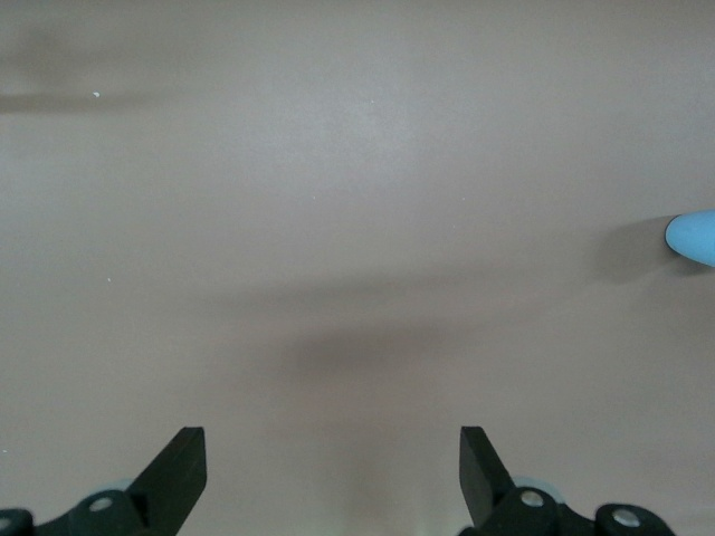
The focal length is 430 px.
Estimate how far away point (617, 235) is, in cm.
59.7
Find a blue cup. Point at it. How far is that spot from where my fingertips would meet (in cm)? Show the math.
Where the fingertips would meet: at (333, 436), depth ≈ 16.4 cm
Blue cup: at (695, 237), depth ≈ 54.3 cm
Ahead = object depth - fingertip depth = 54.3 - 16.4 = 37.9 cm
Right of the fingertips ≈ 43.4 cm
Down from the fingertips ≈ -10.7 cm
Straight-line distance = √(ahead² + right² + down²) = √(37.9² + 43.4² + (-10.7)²) = 58.6 cm
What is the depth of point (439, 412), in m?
0.653
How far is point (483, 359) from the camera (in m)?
0.635
